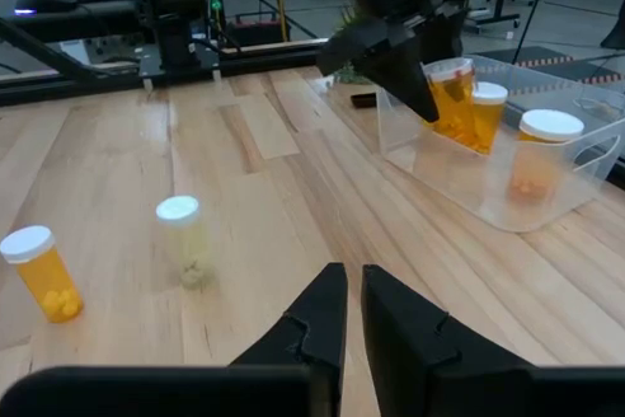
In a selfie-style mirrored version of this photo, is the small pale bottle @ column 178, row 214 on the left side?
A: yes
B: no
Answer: B: no
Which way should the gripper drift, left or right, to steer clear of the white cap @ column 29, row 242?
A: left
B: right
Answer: B: right
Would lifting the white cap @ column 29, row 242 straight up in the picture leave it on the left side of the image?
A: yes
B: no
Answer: A: yes
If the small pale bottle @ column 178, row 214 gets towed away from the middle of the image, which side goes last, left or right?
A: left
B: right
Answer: B: right
